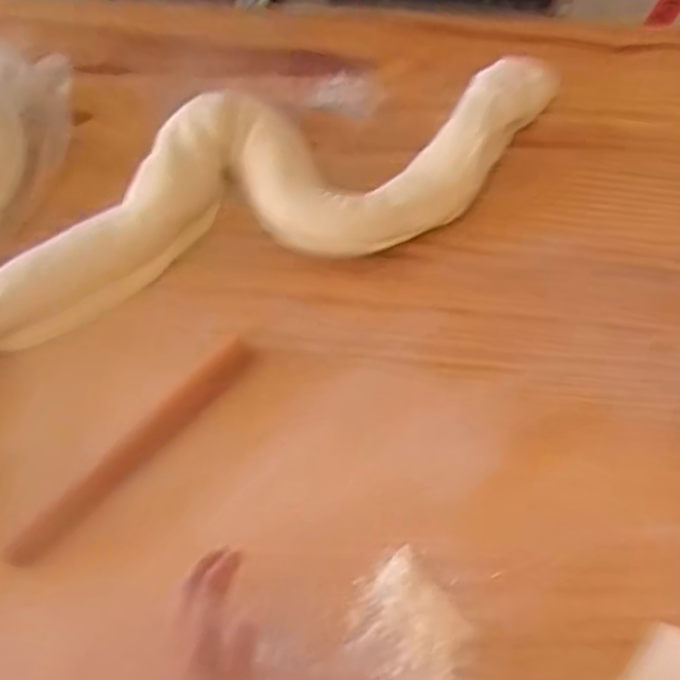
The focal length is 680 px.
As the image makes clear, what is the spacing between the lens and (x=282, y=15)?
847 millimetres

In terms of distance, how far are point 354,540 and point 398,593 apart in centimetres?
5.8

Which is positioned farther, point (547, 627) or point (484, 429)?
point (484, 429)

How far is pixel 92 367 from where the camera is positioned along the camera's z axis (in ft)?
2.141

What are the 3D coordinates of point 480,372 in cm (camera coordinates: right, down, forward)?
(13.2, 3.4, 62.2)

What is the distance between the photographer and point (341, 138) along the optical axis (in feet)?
2.323

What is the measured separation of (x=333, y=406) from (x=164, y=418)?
147 millimetres

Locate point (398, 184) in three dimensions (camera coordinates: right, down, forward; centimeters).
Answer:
(5.8, -13.8, 66.2)

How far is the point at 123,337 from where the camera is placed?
66.2 centimetres

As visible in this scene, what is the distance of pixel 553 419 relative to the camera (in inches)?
23.44

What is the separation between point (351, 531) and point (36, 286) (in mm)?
370

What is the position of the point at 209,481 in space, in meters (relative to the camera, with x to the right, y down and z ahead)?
(-0.110, 0.125, 0.581)

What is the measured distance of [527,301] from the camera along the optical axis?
650mm

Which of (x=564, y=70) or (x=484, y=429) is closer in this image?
(x=484, y=429)

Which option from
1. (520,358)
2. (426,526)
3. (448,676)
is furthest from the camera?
(520,358)

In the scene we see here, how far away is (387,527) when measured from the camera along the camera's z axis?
559 millimetres

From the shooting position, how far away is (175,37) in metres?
0.833

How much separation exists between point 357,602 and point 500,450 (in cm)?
18.2

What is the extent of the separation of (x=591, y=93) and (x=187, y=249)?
1.407 feet

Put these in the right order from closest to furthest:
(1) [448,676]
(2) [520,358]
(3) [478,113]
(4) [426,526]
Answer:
1. (1) [448,676]
2. (4) [426,526]
3. (2) [520,358]
4. (3) [478,113]

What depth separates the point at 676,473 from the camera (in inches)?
22.60

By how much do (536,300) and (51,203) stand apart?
1.659 feet

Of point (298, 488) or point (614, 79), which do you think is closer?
point (298, 488)
